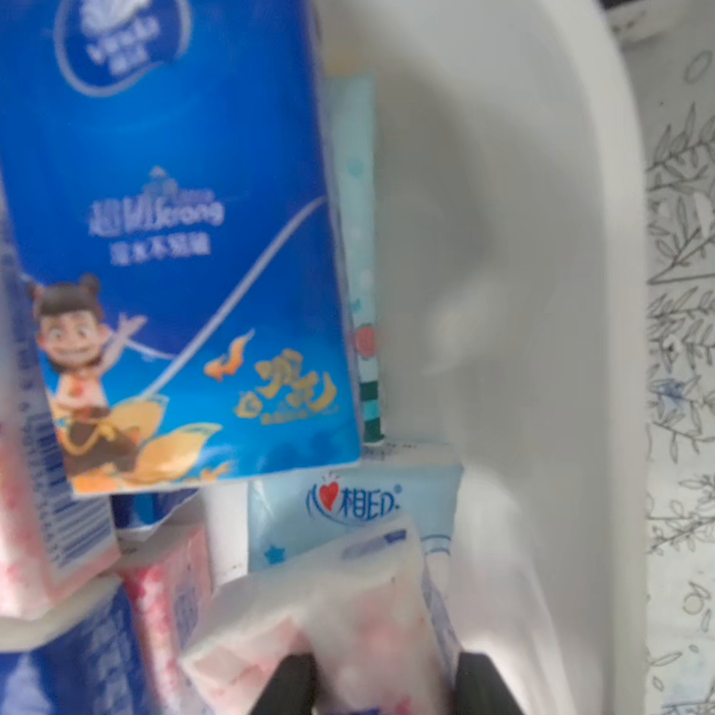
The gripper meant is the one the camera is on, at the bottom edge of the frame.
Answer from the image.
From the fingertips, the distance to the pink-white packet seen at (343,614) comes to 2.0 centimetres.
